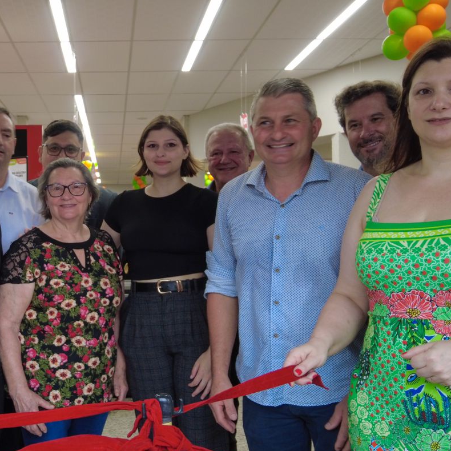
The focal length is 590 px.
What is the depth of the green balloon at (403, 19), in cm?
505.1
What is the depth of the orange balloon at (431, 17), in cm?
493.8
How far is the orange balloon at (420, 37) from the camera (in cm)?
490.6
